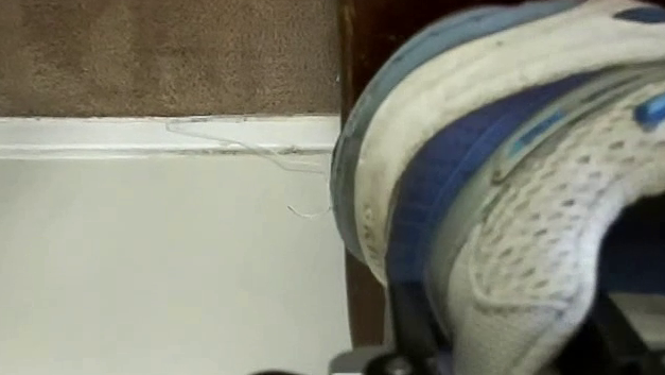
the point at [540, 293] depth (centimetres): 14.9
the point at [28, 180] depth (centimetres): 100.9
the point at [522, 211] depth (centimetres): 15.4
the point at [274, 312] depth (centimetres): 77.2
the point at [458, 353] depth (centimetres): 16.3
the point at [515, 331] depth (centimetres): 15.2
